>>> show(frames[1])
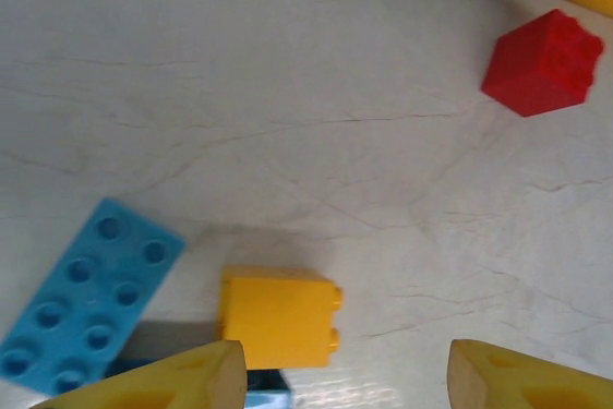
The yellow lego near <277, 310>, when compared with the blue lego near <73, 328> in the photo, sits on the right.
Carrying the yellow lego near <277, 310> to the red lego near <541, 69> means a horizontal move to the right in the frame.
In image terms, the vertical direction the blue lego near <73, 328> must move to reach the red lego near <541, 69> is up.
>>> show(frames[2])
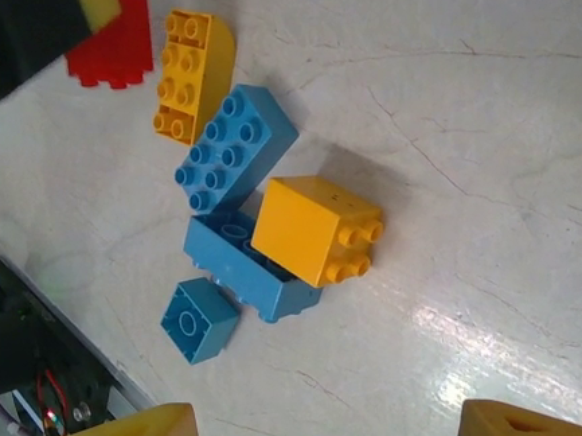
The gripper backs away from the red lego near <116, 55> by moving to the right.
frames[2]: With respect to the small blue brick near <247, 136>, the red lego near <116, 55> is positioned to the left in the frame.
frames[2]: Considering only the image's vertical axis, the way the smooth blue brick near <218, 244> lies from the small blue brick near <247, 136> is down.
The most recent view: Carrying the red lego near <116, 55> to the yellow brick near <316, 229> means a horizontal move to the right in the frame.
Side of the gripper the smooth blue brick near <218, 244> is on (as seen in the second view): left
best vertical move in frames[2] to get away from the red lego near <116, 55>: down
